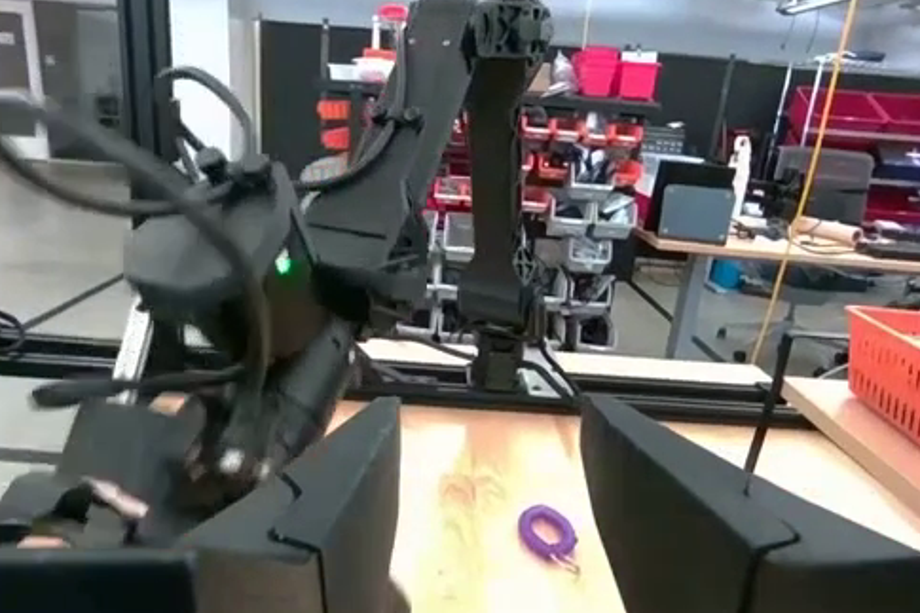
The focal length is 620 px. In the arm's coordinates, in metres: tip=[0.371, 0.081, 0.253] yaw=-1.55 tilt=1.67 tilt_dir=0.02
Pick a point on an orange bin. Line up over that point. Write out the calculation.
Orange bin: at (909, 382)
Going straight down, the gripper lands: below the image
Gap right in the image ≈ 0.262 m
Gap up in the image ≈ 0.218 m
Image right, in the arm's axes = (cos(yaw), sin(yaw)) = (cos(-1.55), sin(-1.55)) = (0.021, -1.000)
Image up, in the arm's axes = (-sin(yaw), cos(yaw)) = (1.000, 0.021)
Move = gap right · image right + gap up · image up = 0.262 · (0.021, -1.000) + 0.218 · (1.000, 0.021) = (0.224, -0.257) m
New position = tip + move = (0.371, 0.081) + (0.224, -0.257) = (0.595, -0.176) m
Distance to move = √(0.224² + (-0.257)²) = 0.341 m
Lined up already (within 0.02 m)? 0.341 ≥ 0.02, so no
